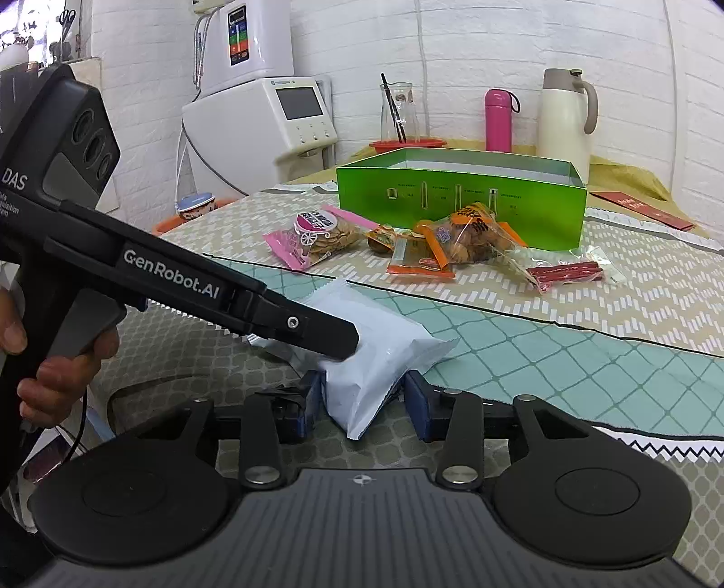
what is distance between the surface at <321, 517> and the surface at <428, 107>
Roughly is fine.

Approximately 92 centimetres

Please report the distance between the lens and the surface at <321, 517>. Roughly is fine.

Approximately 5 centimetres

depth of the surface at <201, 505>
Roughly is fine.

Approximately 4 centimetres

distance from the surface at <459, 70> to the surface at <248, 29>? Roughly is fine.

Approximately 57 centimetres

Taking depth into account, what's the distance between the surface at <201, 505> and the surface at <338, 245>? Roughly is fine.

Approximately 29 centimetres

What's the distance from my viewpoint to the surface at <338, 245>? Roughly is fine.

Approximately 32 centimetres

